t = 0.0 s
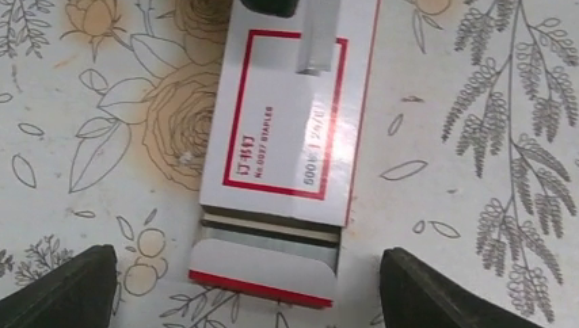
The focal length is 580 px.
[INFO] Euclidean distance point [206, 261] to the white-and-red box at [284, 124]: 4.1 cm
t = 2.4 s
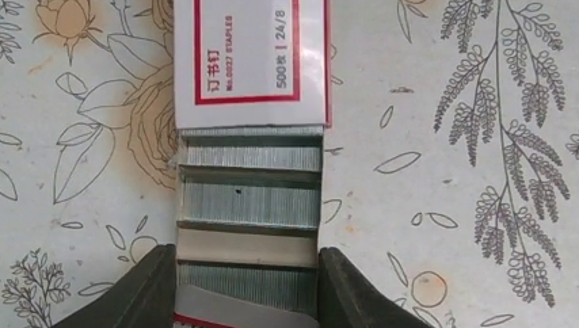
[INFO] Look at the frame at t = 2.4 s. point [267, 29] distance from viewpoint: 14.5 cm
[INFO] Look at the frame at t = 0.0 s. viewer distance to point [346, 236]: 15.9 cm
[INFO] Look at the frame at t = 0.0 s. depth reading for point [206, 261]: 15.0 cm
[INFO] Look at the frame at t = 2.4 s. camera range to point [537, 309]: 15.1 cm
